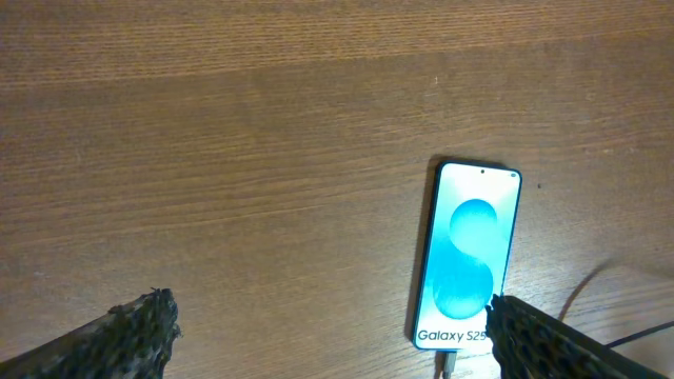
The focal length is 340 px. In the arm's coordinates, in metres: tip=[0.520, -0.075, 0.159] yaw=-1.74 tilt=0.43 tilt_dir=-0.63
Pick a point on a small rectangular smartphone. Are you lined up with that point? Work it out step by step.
Small rectangular smartphone: at (476, 194)
Going straight down, the gripper lands at: (291, 218)
Error right in the picture ~ 0.149 m
Error up in the picture ~ 0.018 m
Picture right, in the arm's axes = (cos(yaw), sin(yaw)) = (cos(-1.74), sin(-1.74)) = (-0.168, -0.986)
Picture up, in the arm's axes = (-sin(yaw), cos(yaw)) = (0.986, -0.168)
Move = error right * picture right + error up * picture up = 0.149 * (-0.168, -0.986) + 0.018 * (0.986, -0.168) = (-0.007, -0.150) m
New position = tip + move = (0.520, -0.075) + (-0.007, -0.150) = (0.513, -0.225) m
Length of the move = sqrt((-0.007)**2 + (-0.150)**2) = 0.150 m
Lined up (within 0.02 m)? 0.150 >= 0.02, so no
